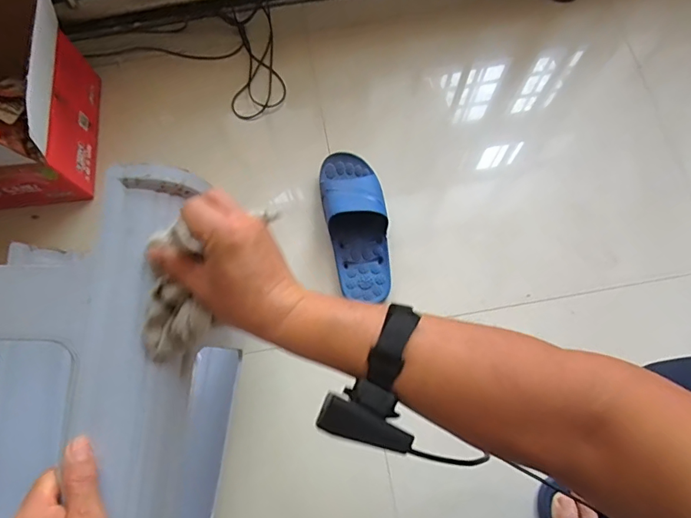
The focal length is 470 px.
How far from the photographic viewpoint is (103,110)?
0.978 m

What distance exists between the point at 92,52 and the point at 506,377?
0.968 metres

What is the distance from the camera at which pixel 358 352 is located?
0.356 metres

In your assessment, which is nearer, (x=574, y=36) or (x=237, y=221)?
(x=237, y=221)

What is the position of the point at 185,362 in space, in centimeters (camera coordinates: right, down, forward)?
(-15.8, 10.2, 45.7)

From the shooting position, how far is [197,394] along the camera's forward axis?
705mm

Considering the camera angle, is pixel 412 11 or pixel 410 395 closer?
pixel 410 395

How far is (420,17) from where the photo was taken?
3.471ft

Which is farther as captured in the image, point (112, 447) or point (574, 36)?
point (574, 36)

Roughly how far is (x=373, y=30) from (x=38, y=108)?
0.715 m

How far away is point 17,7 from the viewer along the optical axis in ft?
2.539

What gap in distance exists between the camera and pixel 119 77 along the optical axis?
0.951 meters

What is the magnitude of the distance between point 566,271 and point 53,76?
94.1 centimetres

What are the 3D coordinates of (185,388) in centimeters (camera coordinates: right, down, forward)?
(-15.5, 12.6, 45.0)

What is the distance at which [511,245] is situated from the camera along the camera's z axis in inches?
37.06

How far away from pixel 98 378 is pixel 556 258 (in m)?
0.769

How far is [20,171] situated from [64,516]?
1.898ft

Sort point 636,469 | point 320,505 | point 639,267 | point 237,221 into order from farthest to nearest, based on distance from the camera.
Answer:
point 639,267 > point 320,505 > point 237,221 > point 636,469

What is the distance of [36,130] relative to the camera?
0.672m

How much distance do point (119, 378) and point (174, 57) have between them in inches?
30.80

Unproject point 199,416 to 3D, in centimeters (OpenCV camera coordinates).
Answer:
(-21.9, 23.7, 69.9)

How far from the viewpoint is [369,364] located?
1.151 feet

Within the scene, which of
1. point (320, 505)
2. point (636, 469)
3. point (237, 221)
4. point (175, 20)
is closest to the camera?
point (636, 469)
